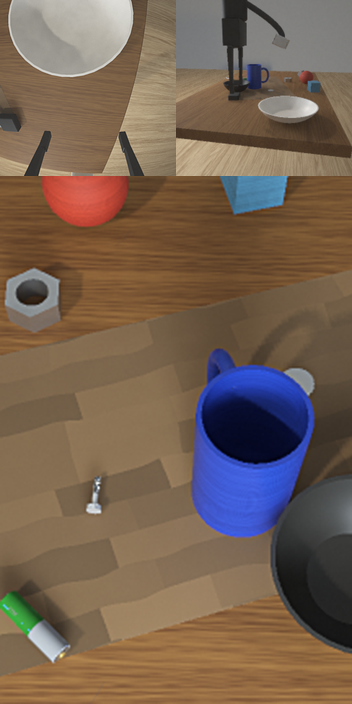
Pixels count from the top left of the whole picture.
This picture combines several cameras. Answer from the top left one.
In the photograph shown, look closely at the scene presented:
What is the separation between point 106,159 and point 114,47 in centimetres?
28.1

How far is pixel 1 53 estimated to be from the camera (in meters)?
0.181

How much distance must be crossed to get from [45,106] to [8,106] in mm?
85

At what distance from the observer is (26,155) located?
0.294 metres

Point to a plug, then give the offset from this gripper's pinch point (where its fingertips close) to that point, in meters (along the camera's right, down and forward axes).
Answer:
[8, 122], offset (-0.160, 0.016, 0.077)

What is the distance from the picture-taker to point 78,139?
0.859 feet

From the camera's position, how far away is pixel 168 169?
5.261ft

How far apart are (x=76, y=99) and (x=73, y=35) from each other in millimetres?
108

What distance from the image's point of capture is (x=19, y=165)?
141.4 cm

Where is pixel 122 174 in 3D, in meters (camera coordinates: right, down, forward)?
(0.519, 1.261, 1.500)

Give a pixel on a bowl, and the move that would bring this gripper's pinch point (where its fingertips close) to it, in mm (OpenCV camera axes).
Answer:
[70,33], offset (-22, -135, 29)

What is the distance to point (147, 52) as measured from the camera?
0.821m

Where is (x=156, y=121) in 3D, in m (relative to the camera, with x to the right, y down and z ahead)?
(0.679, 0.329, 1.087)

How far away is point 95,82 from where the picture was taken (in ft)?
0.680

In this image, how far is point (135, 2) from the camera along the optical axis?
15.4 cm
